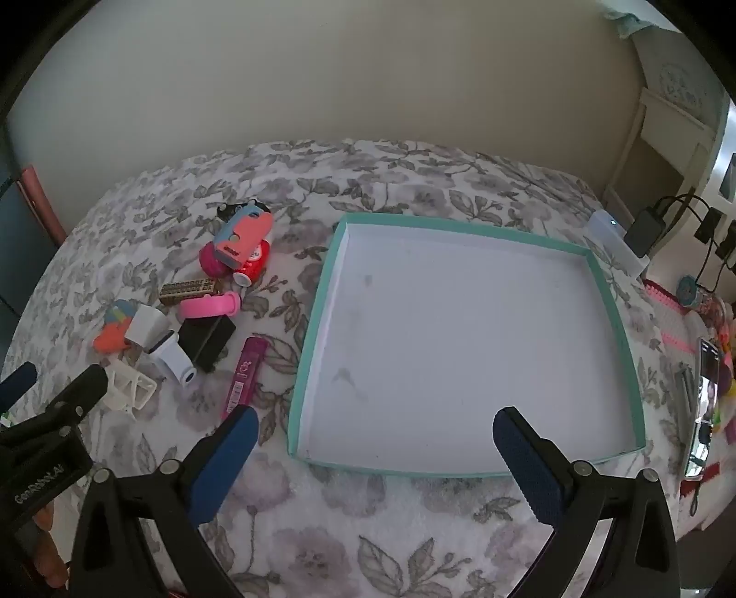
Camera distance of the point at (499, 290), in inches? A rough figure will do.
10 in
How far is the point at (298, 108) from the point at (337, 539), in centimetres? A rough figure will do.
65 cm
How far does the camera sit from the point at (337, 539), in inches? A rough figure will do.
6 in
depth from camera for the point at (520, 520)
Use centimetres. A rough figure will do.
15 cm
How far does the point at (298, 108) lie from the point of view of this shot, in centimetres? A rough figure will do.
43 cm
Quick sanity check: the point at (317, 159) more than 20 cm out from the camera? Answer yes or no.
yes
